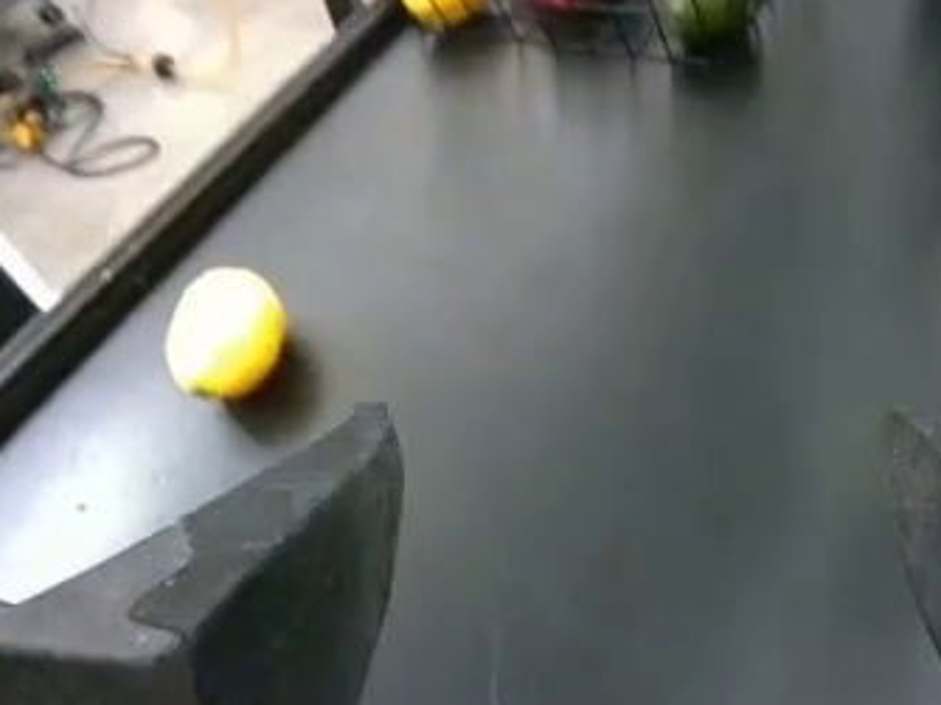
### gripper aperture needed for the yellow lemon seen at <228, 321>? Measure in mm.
53 millimetres

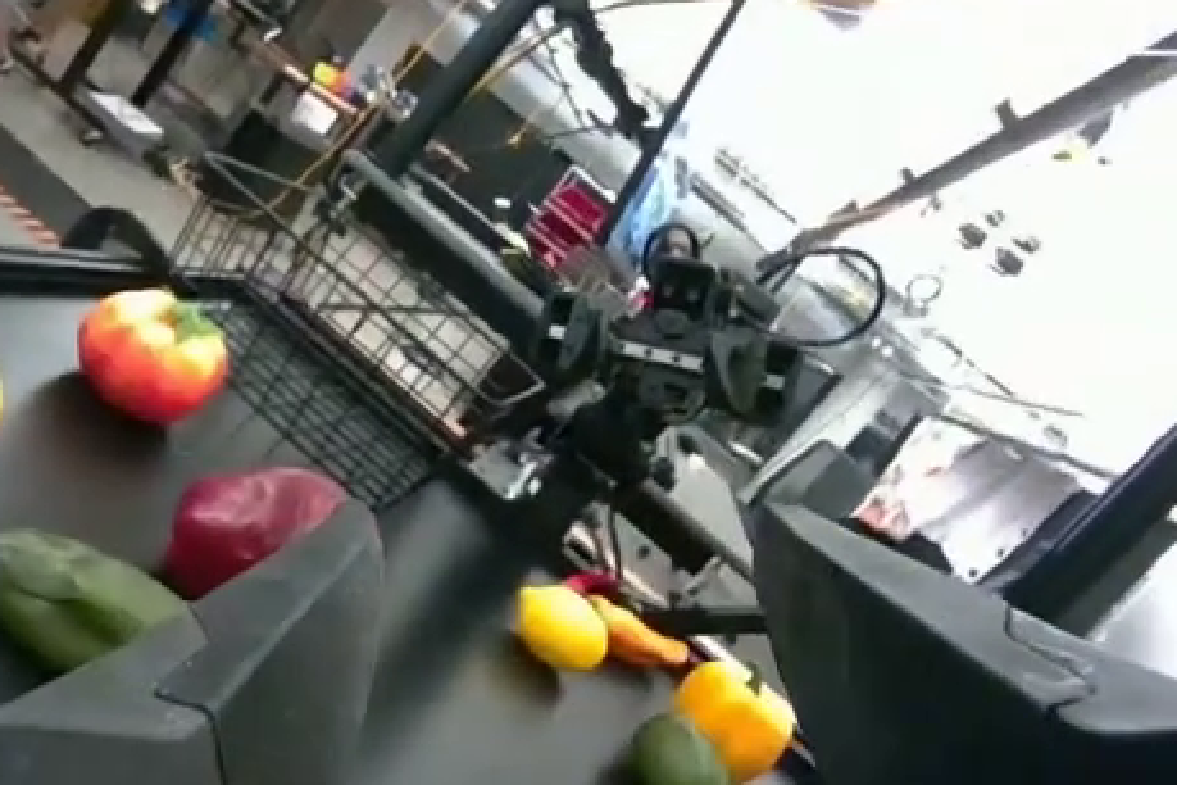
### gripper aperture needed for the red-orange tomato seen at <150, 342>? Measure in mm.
79 millimetres

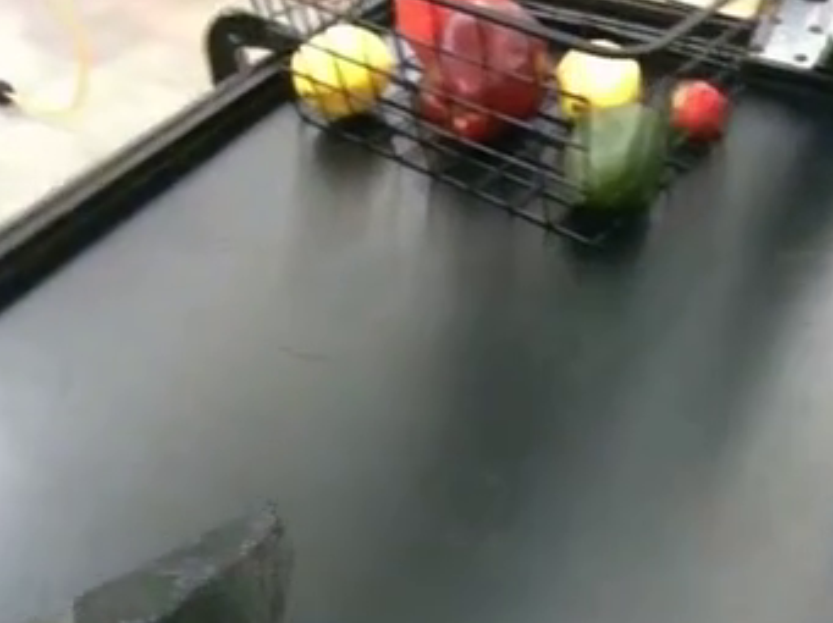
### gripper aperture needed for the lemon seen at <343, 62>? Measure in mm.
66 millimetres

